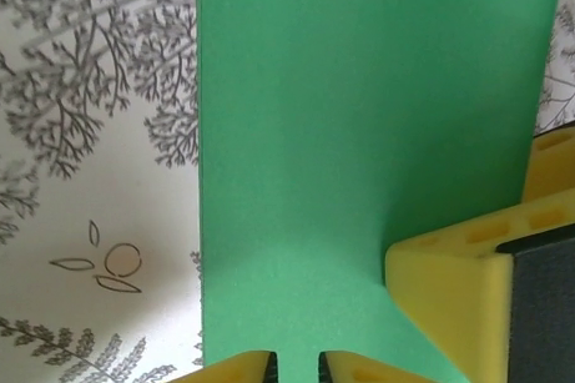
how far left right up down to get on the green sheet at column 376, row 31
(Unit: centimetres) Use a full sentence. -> For the TCP to aim directly at the green sheet at column 376, row 31, the required in-plane correction is 1.9 centimetres to the right and 5.6 centimetres up.
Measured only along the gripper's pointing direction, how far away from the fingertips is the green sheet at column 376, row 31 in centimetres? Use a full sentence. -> Ignoring sideways offset, the green sheet at column 376, row 31 is ahead of the fingertips along the gripper's pointing direction by 5.6 centimetres.
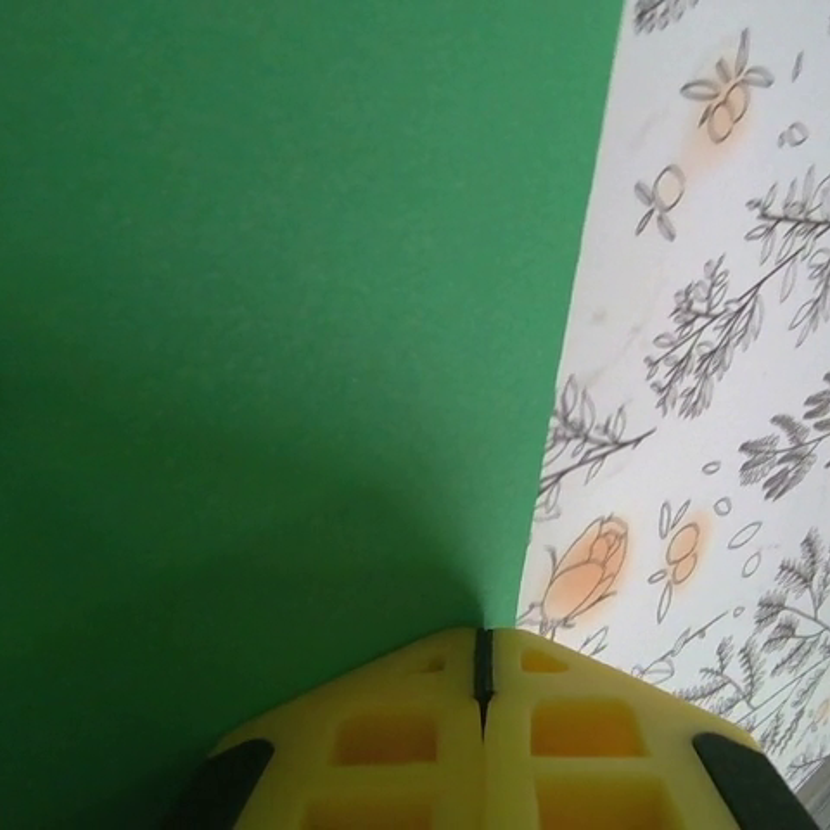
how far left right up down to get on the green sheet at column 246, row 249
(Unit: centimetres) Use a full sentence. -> For the TCP to aim directly at the green sheet at column 246, row 249, the required in-plane correction is 2.1 centimetres to the left and 6.0 centimetres up.
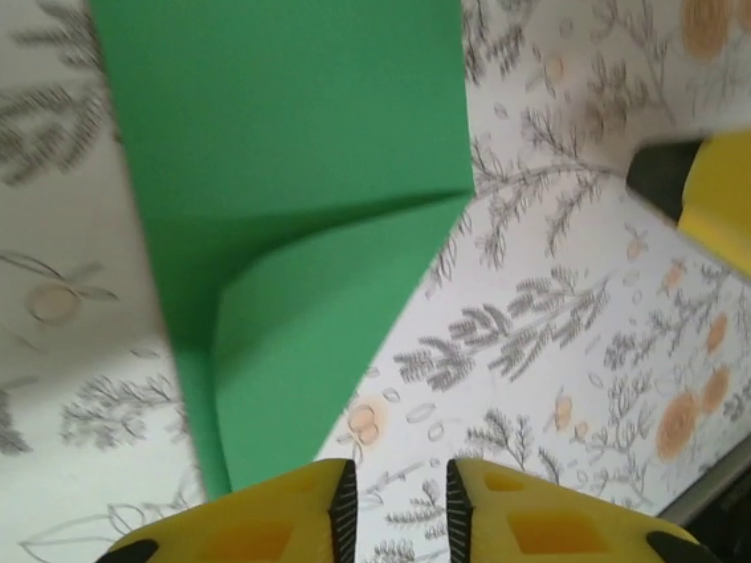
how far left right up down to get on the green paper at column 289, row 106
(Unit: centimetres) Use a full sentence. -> For the TCP to aim directly at the green paper at column 289, row 106, the required in-plane correction is 2.7 centimetres to the left and 5.8 centimetres up.
